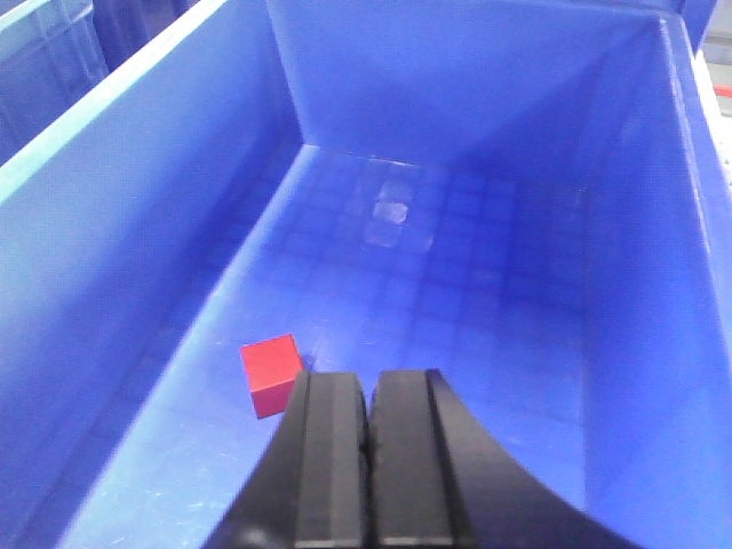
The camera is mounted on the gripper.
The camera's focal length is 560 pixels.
The 3D distance between the spot at <661, 162> and the spot at <625, 243> comes to 6.3 centimetres.
The camera is separated from the spot at <356, 53> by 52.1 centimetres.
As the crow flies, the spot at <543, 221> to the spot at <586, 175> is 6.4 centimetres.
